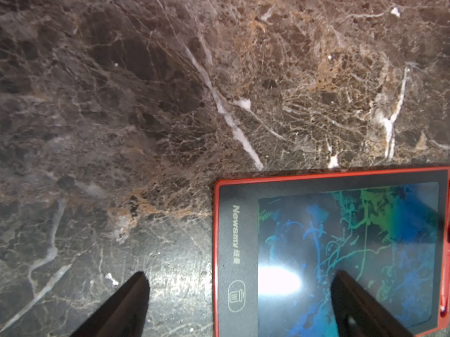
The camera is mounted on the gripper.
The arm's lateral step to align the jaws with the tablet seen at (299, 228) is 42mm right.
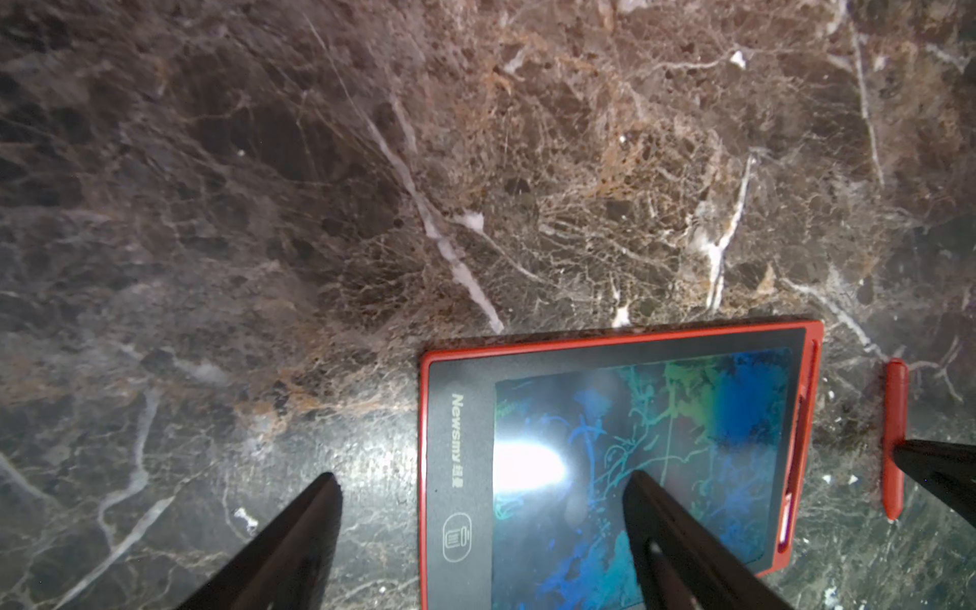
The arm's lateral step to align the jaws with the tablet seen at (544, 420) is 26mm right.
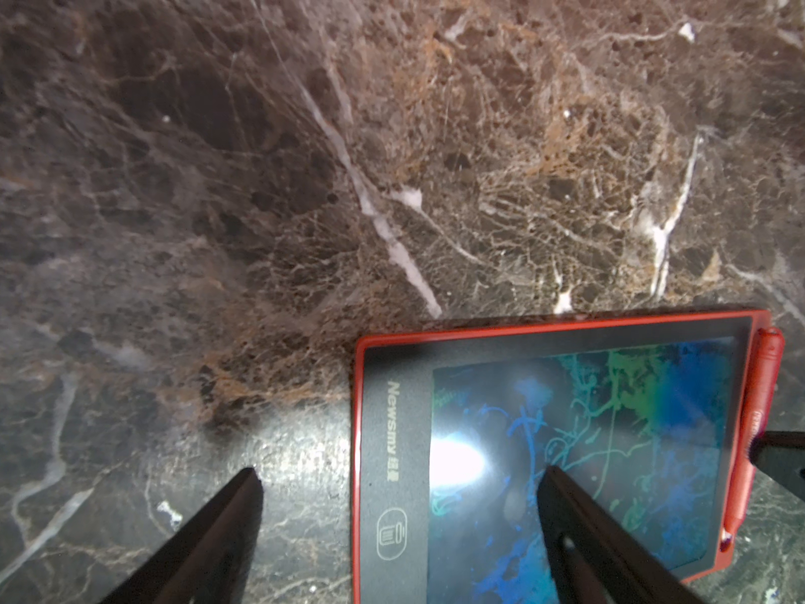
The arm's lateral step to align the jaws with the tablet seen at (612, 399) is 95mm right.
